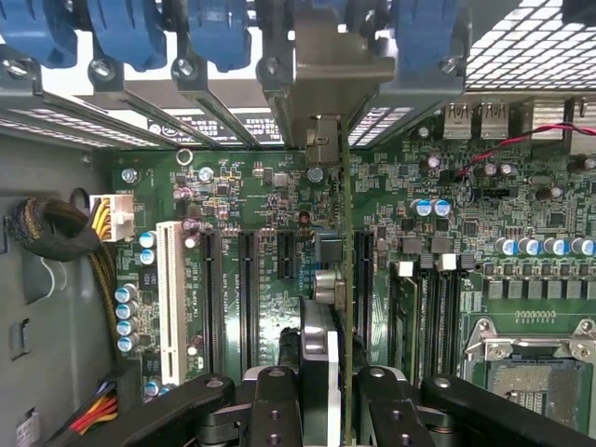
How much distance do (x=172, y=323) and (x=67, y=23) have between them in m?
0.147

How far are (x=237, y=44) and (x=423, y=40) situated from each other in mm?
38

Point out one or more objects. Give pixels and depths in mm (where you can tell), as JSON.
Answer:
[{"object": "blue latches", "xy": [220, 33], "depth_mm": 73}, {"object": "motherboard", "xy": [447, 278], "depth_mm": 190}, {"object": "gpu", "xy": [347, 234]}]

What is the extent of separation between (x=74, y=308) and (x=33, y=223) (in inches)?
2.29

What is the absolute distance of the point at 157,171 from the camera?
0.643 feet

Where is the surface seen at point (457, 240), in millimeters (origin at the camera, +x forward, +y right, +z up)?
(196, 86, -7)

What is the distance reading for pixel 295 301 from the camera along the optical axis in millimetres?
201

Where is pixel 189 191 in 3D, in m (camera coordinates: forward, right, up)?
(0.196, -0.058, 0.019)

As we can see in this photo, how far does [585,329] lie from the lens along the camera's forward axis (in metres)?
0.199

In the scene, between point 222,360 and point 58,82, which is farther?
point 222,360

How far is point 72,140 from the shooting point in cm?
15.5

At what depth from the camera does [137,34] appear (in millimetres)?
73

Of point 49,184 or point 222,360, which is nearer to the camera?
point 49,184

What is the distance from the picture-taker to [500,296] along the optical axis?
0.190 m

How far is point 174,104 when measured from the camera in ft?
0.342

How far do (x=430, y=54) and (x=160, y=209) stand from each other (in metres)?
0.160

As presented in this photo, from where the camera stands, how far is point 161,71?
0.281 feet

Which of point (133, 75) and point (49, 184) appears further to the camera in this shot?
point (49, 184)
